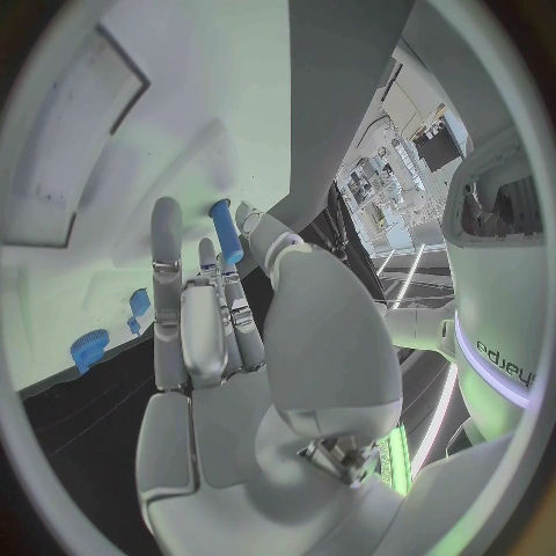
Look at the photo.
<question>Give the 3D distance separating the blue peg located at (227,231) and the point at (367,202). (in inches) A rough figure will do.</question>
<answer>137 in.</answer>
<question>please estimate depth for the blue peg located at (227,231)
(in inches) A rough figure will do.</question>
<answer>5 in.</answer>
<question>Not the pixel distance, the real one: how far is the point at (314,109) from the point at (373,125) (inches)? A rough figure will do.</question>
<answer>100 in.</answer>
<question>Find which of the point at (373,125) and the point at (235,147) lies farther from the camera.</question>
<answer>The point at (373,125).</answer>
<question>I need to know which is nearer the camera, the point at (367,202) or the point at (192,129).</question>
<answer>The point at (192,129).</answer>
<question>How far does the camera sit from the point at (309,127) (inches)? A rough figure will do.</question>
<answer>5 in.</answer>
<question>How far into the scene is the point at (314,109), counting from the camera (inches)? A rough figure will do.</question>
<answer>4 in.</answer>
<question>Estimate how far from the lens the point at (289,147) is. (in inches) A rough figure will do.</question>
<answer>5 in.</answer>
